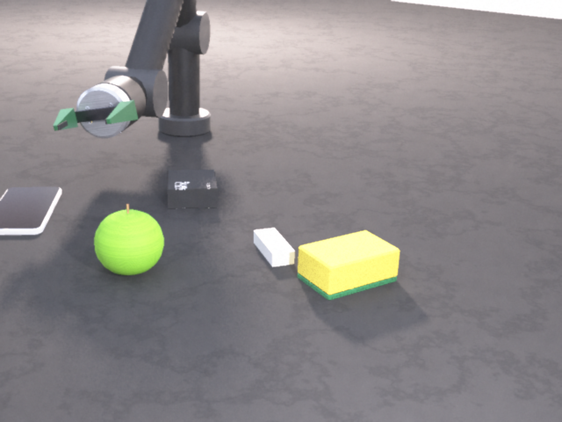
Input: Which would the camera see as farther away: the block at pixel <274, 247> or pixel <387, 3>?
Output: pixel <387, 3>
Input: Please give distance of the phone at pixel <26, 209> from the sponge at pixel <348, 265>. I need it in centimetres. Roughly is fine.
Output: 46
Input: Between the sponge at pixel <348, 265> and the phone at pixel <26, 209>, what's closest to the camera?
Output: sponge
Input: For this image, determine the depth of pixel <41, 175>. I need it in centimetres. Roughly is fine.
Output: 114
Input: So how far away from us is pixel <194, 65> in this picture, in centimetres? Roughly is fine.
Output: 133
